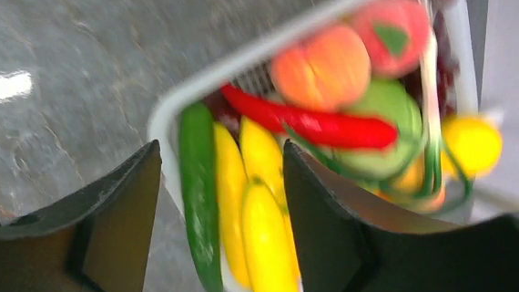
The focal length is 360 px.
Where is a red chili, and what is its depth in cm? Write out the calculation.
Location: (333, 130)
Edge pixels: (232, 105), (394, 142)
Size in the image = sqrt((394 - 232)^2 + (142 - 105)^2) = 166 px
Actual size ≈ 13.5 cm
Depth = focal length * actual size / size in the image = 360 * 13.5 / 166 = 29.3 cm
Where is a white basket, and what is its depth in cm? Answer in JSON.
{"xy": [242, 66], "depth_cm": 28.2}
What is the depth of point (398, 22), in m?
0.301
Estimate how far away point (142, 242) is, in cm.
11.5
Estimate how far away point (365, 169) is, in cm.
32.0
